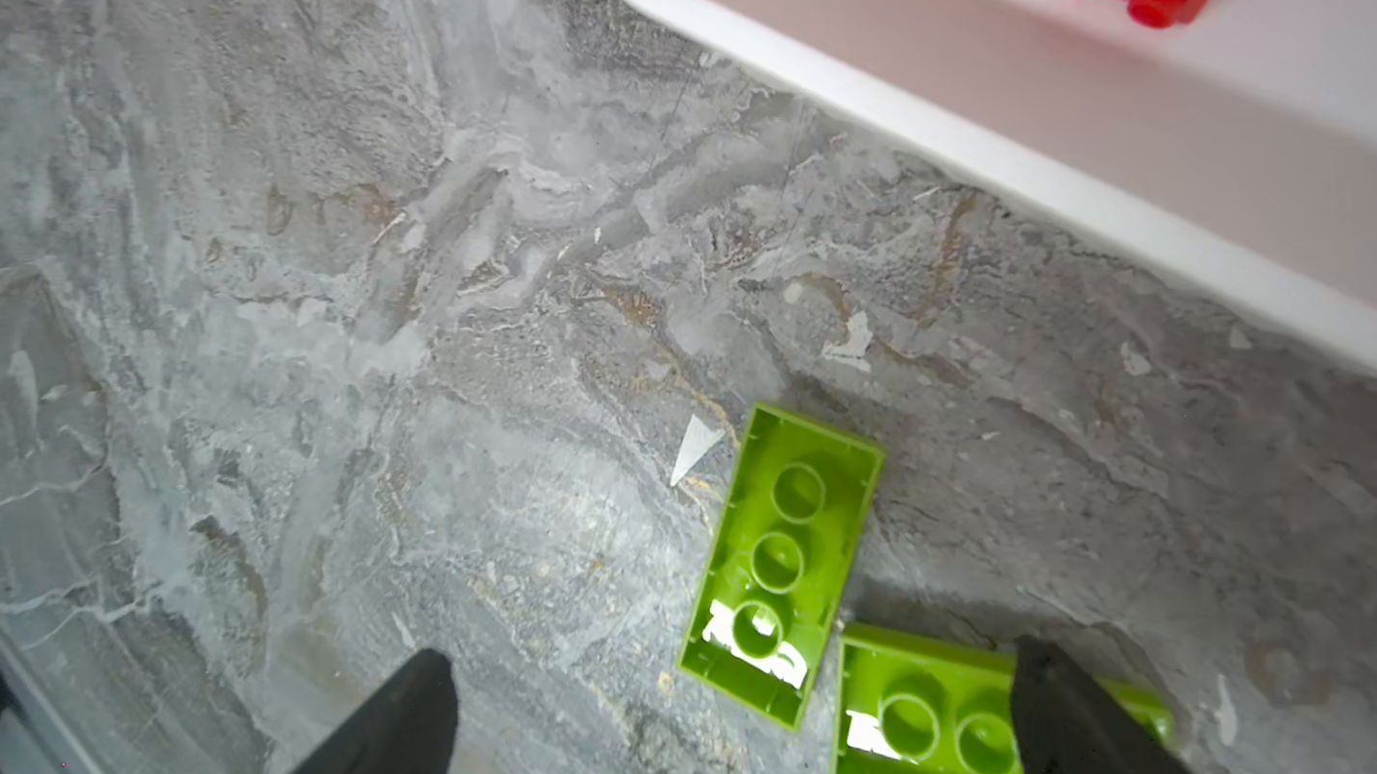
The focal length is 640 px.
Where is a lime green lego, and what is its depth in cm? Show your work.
Pixel: (804, 480)
Opposite edges: (736, 697), (822, 425)
Apparent span = √((822 − 736)² + (697 − 425)²) = 285 px
Actual span ≈ 6.3 cm
Depth = focal length × actual span / apparent span = 640 × 6.3 / 285 = 14.1 cm
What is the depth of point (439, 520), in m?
0.197
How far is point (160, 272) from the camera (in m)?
0.246
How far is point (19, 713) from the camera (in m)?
0.260
